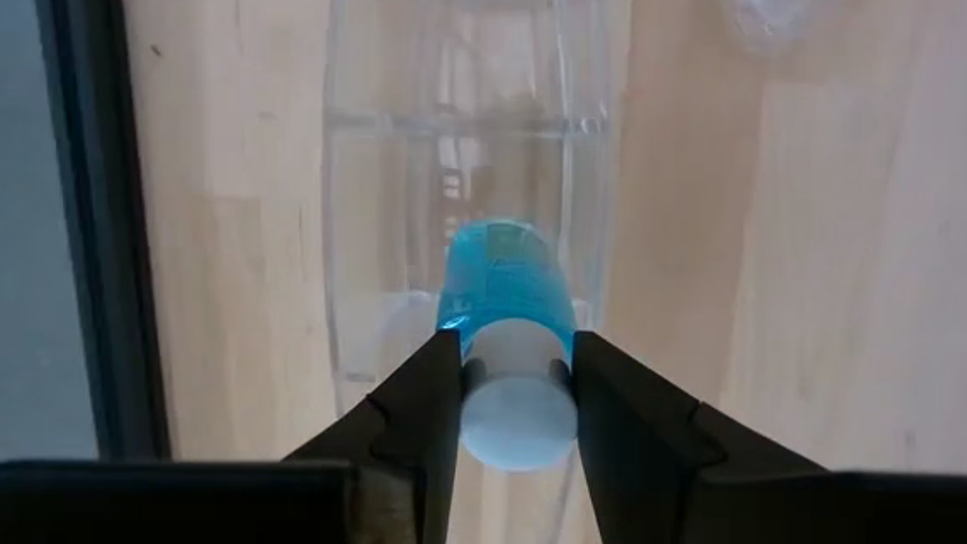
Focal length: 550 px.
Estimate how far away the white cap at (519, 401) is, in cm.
10.3
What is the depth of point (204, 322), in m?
0.24
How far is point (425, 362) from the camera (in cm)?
8.7
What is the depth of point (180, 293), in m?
0.23
